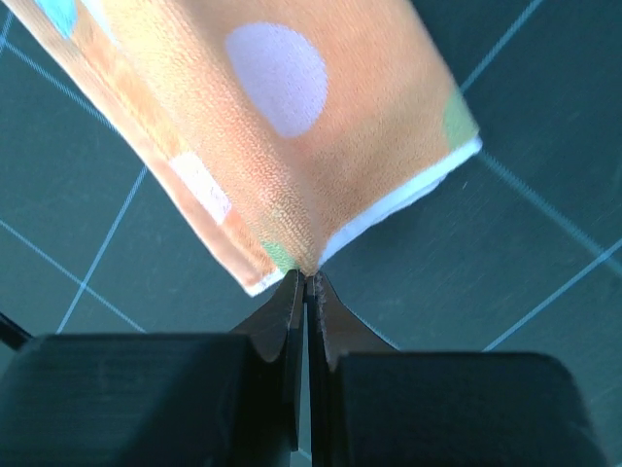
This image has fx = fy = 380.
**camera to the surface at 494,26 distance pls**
around 16.2cm

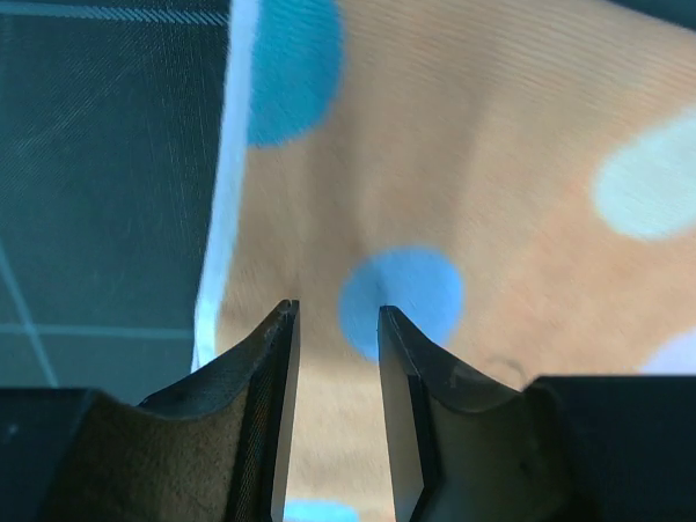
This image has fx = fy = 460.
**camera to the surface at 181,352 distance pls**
around 17.9cm

